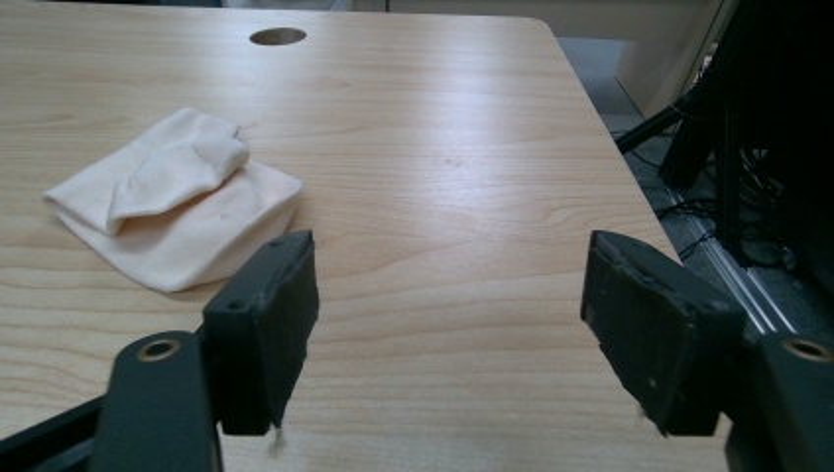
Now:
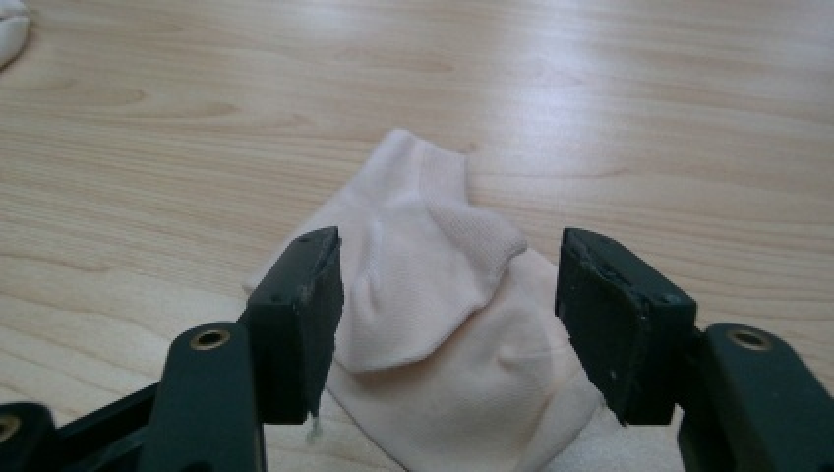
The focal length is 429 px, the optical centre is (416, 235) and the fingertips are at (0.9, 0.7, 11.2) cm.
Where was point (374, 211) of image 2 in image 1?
[154, 150]
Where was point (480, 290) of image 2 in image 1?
[215, 177]
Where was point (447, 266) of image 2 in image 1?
[200, 175]
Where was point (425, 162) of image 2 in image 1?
[203, 126]
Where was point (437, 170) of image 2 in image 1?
[211, 129]
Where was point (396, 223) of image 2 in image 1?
[168, 155]
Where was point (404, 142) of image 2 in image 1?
[188, 115]
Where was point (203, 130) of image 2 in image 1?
[41, 130]
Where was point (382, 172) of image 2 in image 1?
[166, 129]
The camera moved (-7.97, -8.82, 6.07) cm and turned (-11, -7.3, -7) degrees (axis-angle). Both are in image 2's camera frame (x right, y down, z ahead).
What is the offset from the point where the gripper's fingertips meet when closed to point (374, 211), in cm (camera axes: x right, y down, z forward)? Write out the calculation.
Same point in image 1: (154, 150)
Lens distortion: small
Without the rotation = (154, 150) rotated by (11, 7.3, 7) degrees = (227, 40)
Disparity in y = 40 - 211 = -171 px
Pixels from centre = 40 - 235 = -195 px
Depth = (focal length × move down - pixels from centre × move ahead) / disparity = (429 × (-8.82) - (-195) × 6.07) / (-171) = (-3783.78 - (-1183.65)) / (-171) = -2600.13 / (-171) = 15.2 cm
Right of the camera = (x - centre x) × depth / focal length = (374 - 416) × 15.2 / 429 = -1.5 cm
Down from the camera = (y - centre y) × depth / focal length = (211 - 235) × 15.2 / 429 = -0.9 cm
Offset = (right, down, depth) - fingertips = (-1.5, -0.9, 15.2) - (0.9, 0.7, 11.2) = (-2.4, -1.6, 4.0) cm
Is that point where the fingertips would close? no
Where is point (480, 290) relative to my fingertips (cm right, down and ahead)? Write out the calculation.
Same point in image 1: (215, 177)
Lens distortion: small
Without the rotation = (215, 177) rotated by (11, 7.3, 7) degrees = (284, 74)
Disparity in y = 74 - 290 = -216 px
Pixels from centre = 74 - 235 = -161 px
Depth = (focal length × move down - pixels from centre × move ahead) / disparity = (429 × (-8.82) - (-161) × 6.07) / (-216) = (-3783.78 - (-977.27)) / (-216) = -2806.51 / (-216) = 13.0 cm
Right of the camera = (x - centre x) × depth / focal length = (480 - 416) × 13.0 / 429 = 1.9 cm
Down from the camera = (y - centre y) × depth / focal length = (290 - 235) × 13.0 / 429 = 1.7 cm
Offset = (right, down, depth) - fingertips = (1.9, 1.7, 13.0) - (0.9, 0.7, 11.2) = (1.0, 1.0, 1.8) cm
Is that point where the fingertips would close? maybe
